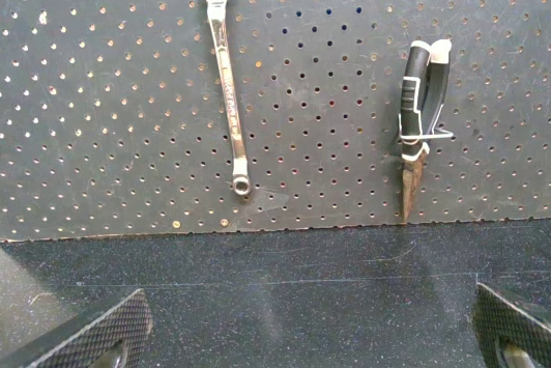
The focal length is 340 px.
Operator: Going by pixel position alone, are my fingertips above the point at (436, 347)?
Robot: Yes.
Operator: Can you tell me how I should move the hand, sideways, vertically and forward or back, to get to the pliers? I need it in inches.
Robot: 4 inches to the right / 1 inch up / 9 inches forward.
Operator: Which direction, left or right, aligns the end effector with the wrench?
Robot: Left.
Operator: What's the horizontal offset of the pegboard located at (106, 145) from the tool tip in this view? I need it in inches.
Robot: 8 inches to the left.
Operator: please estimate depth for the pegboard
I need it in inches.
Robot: Approximately 13 inches.
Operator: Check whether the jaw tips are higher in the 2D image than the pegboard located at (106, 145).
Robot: No.
